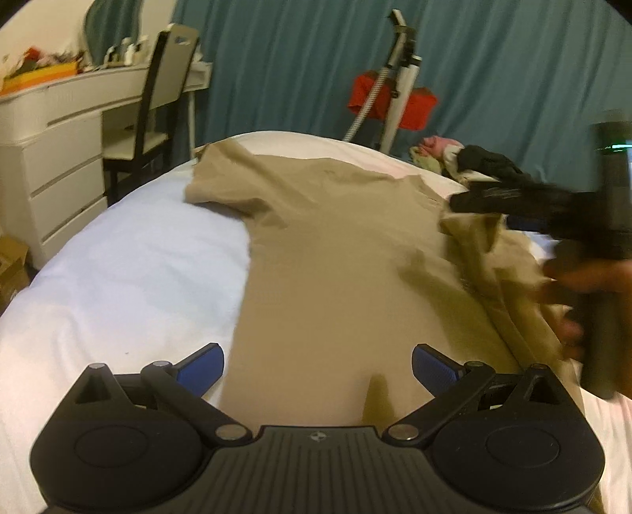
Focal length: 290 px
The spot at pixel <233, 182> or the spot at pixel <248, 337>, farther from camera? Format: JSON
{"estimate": "spot at pixel <233, 182>"}
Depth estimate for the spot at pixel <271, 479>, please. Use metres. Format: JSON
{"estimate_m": 0.046}
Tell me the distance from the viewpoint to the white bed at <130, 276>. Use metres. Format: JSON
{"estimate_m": 0.201}
